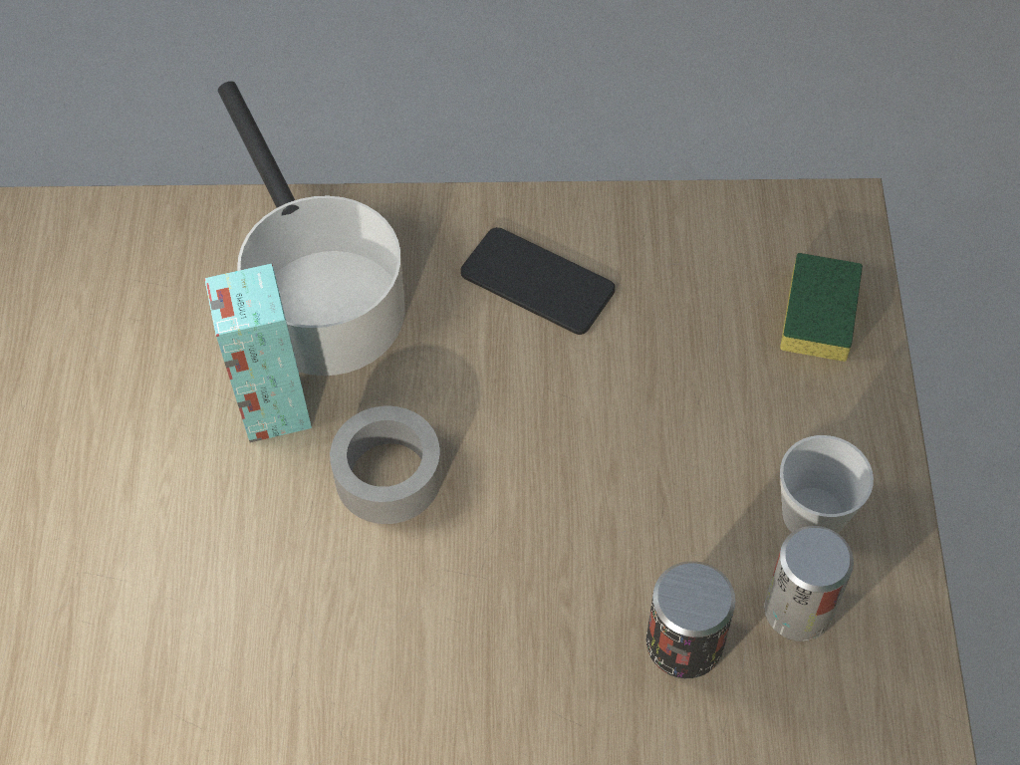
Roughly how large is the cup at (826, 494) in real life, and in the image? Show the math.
Real span ≈ 9.3 cm
Opposite edges: (826, 435), (826, 527)
Apparent span = 527 − 435 = 92 px
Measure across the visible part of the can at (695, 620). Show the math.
Real span ≈ 7.0 cm
Opposite edges: (650, 613), (729, 626)
Apparent span = √((729 − 650)² + (626 − 613)²) = 80 px
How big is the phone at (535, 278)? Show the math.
Real span ≈ 16.0 cm
Opposite edges: (475, 249), (601, 311)
Apparent span = √((601 − 475)² + (311 − 249)²) = 140 px
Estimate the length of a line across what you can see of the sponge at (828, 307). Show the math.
Real span ≈ 7.0 cm
Opposite edges: (788, 301), (854, 312)
Apparent span = √((854 − 788)² + (312 − 301)²) = 67 px
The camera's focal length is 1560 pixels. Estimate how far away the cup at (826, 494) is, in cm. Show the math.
Depth = focal length × real span / apparent span = 1560 × 9.3 / 92 = 157.7 cm
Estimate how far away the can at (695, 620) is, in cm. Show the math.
Depth = focal length × real span / apparent span = 1560 × 7.0 / 80 = 136.5 cm
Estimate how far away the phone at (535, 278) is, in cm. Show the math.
Depth = focal length × real span / apparent span = 1560 × 16.0 / 140 = 178.3 cm
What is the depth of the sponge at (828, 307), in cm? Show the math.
Depth = focal length × real span / apparent span = 1560 × 7.0 / 67 = 163.0 cm
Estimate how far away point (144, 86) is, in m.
2.751
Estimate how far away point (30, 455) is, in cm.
160.9
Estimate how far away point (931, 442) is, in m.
2.349
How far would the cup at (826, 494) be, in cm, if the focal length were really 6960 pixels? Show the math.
Depth = focal length × real span / apparent span = 6960 × 9.3 / 92 = 703.6 cm
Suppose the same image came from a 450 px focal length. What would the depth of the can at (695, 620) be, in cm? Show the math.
Depth = focal length × real span / apparent span = 450 × 7.0 / 80 = 39.4 cm
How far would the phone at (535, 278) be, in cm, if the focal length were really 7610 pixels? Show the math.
Depth = focal length × real span / apparent span = 7610 × 16.0 / 140 = 869.7 cm
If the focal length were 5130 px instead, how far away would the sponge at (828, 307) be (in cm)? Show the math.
Depth = focal length × real span / apparent span = 5130 × 7.0 / 67 = 536.0 cm
